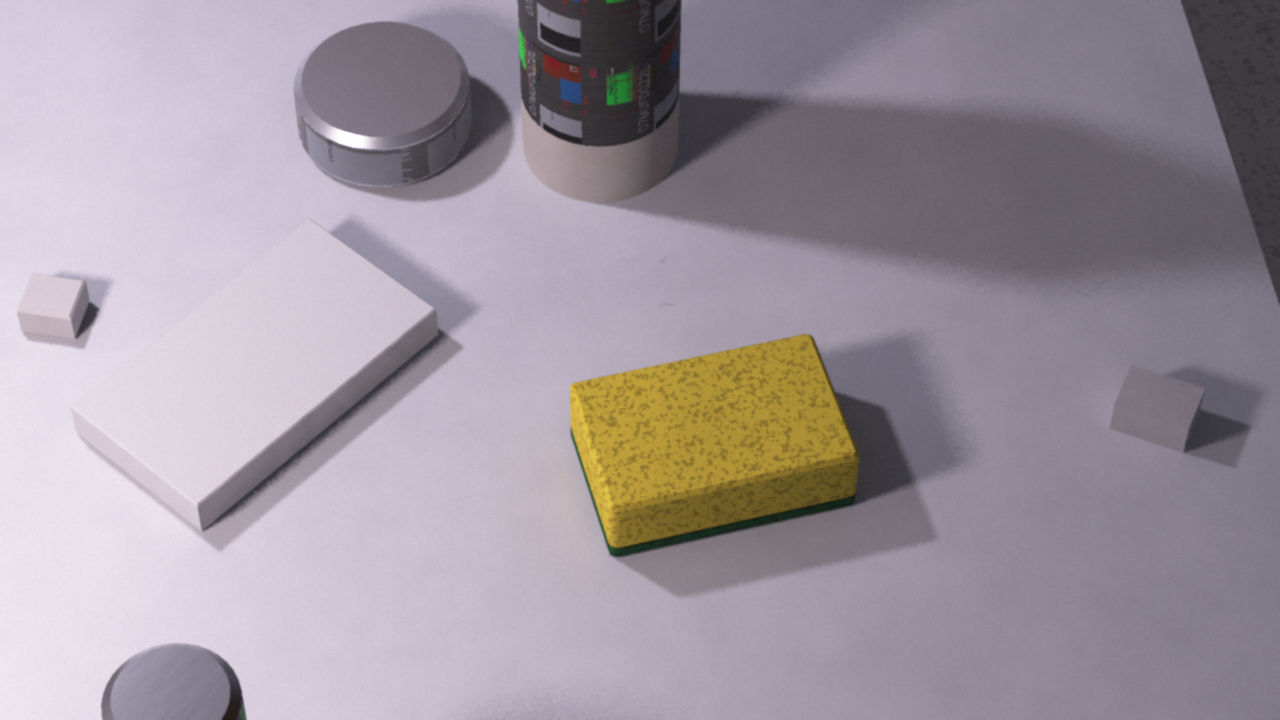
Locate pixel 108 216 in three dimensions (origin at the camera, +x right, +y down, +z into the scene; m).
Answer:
(-0.255, -0.069, 1.520)

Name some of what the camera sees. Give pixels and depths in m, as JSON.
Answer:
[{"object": "box", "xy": [254, 373], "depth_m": 1.435}, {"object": "sponge", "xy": [713, 444], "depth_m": 1.390}]

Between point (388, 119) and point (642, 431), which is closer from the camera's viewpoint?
point (642, 431)

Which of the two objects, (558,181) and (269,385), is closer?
(269,385)

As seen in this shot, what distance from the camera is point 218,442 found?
1410mm

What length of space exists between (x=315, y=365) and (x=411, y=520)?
0.088 m

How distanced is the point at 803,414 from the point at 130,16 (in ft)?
1.428

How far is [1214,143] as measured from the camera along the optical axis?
1.553m

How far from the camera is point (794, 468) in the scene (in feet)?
4.537

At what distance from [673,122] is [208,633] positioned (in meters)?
0.342

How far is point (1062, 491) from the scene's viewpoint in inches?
55.94

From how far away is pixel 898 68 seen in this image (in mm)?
1584

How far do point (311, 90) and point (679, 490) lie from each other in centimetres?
29.6

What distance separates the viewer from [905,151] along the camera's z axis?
154.9cm

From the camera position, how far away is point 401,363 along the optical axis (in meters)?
1.462

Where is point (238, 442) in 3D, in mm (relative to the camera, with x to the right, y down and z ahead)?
(-179, 37, 1410)

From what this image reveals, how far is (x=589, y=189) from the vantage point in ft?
4.987

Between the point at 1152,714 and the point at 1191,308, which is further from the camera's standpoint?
the point at 1191,308
